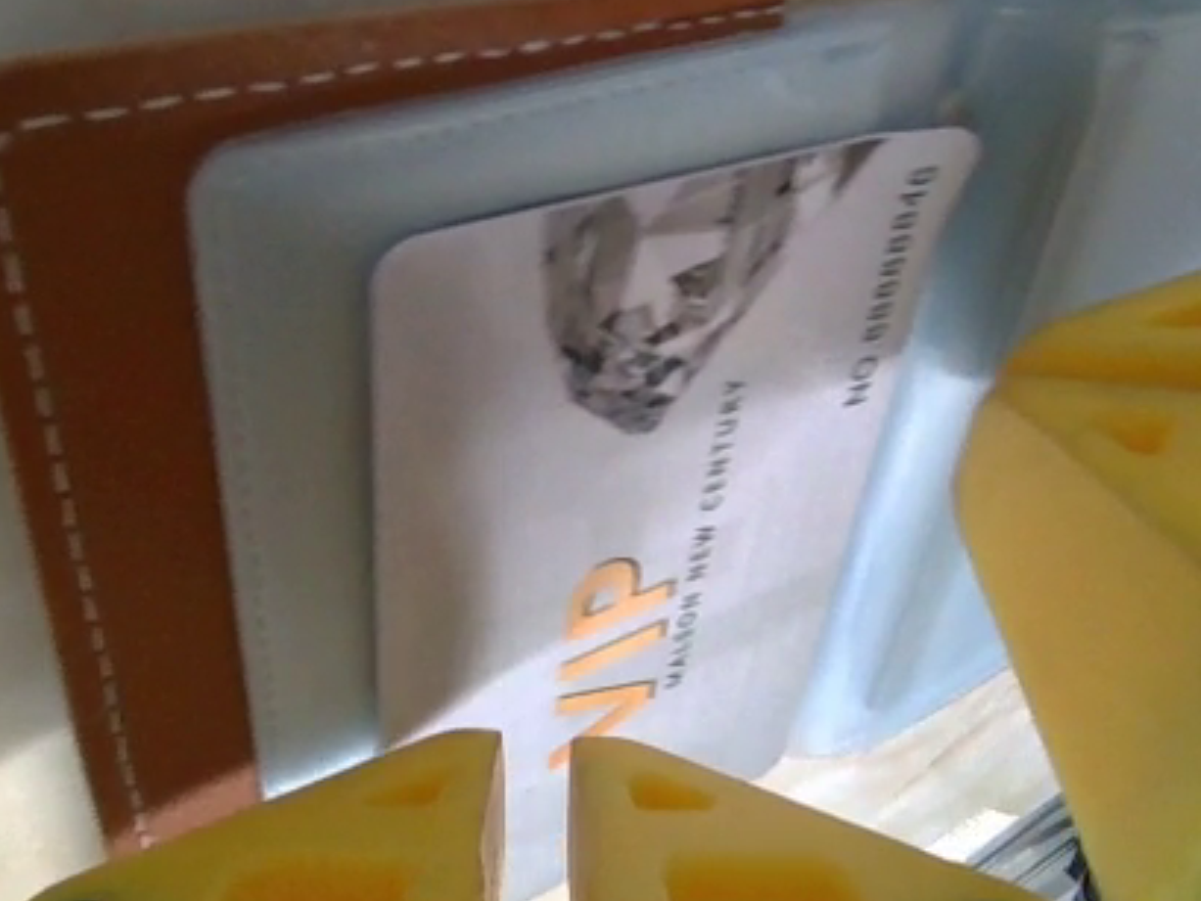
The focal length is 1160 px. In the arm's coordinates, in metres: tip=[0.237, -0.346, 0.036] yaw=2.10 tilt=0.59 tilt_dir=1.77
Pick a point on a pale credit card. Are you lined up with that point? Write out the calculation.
Pale credit card: pixel (697, 418)
Going straight down, the gripper lands at: (473, 696)
Error right in the image: about 0.022 m
Error up in the image: about 0.022 m
Image right, in the arm's axes = (cos(yaw), sin(yaw)) = (cos(2.10), sin(2.10)) = (-0.505, 0.863)
Image up, in the arm's axes = (-sin(yaw), cos(yaw)) = (-0.863, -0.505)
Move = error right * image right + error up * image up = 0.022 * (-0.505, 0.863) + 0.022 * (-0.863, -0.505) = (-0.030, 0.008) m
Goal = tip + move = (0.237, -0.346) + (-0.030, 0.008) = (0.207, -0.338) m
Distance to move = sqrt((-0.030)^2 + 0.008^2) = 0.031 m
Lined up (within 0.02 m)? 0.031 >= 0.02, so no
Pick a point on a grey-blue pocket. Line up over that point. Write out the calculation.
Grey-blue pocket: pixel (289, 391)
Going straight down, the gripper lands at: (473, 696)
Error right in the image: about -0.012 m
Error up in the image: about 0.036 m
Image right, in the arm's axes = (cos(yaw), sin(yaw)) = (cos(2.10), sin(2.10)) = (-0.505, 0.863)
Image up, in the arm's axes = (-sin(yaw), cos(yaw)) = (-0.863, -0.505)
Move = error right * image right + error up * image up = -0.012 * (-0.505, 0.863) + 0.036 * (-0.863, -0.505) = (-0.025, -0.029) m
Goal = tip + move = (0.237, -0.346) + (-0.025, -0.029) = (0.212, -0.375) m
Distance to move = sqrt((-0.025)^2 + (-0.029)^2) = 0.038 m
Already lined up (within 0.02 m)? 0.038 >= 0.02, so no
